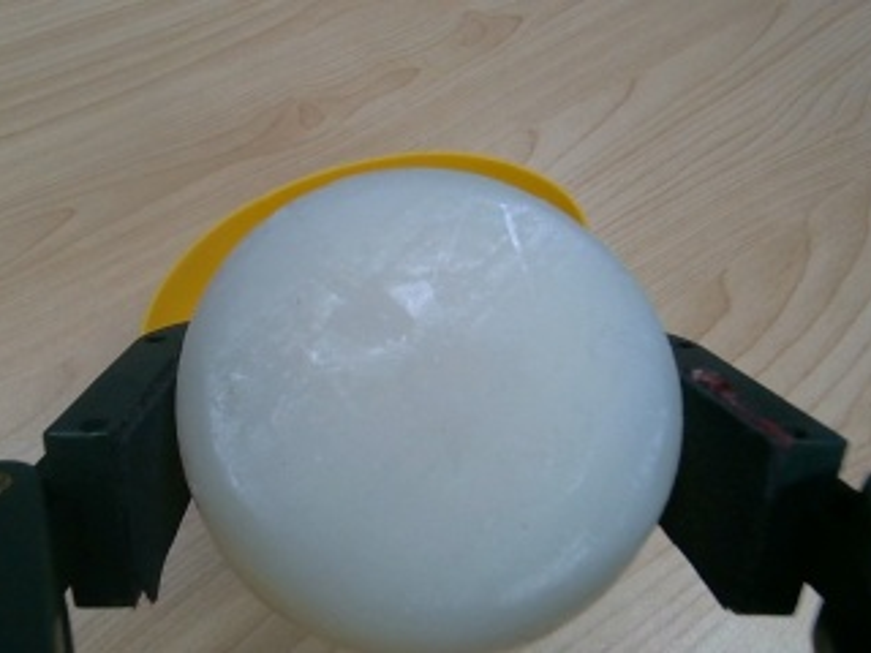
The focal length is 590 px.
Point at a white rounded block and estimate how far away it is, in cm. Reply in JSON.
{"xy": [428, 387], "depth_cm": 7.0}
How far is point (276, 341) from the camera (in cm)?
7.2
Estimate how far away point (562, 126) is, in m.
0.262
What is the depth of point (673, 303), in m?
0.224
